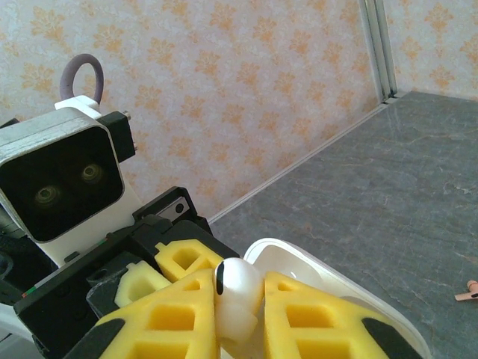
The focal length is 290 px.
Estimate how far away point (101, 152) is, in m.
0.120
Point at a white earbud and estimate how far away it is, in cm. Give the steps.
Position in the image: (237, 286)
Endpoints: (239, 258), (239, 342)
Size in pixels = 342 − 258 = 84 px
Physical size ≈ 2.2 cm
Depth = focal length × physical size ÷ size in pixels = 290 × 2.2 ÷ 84 = 7.6 cm
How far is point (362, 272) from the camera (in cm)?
41.0
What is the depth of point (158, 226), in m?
0.148
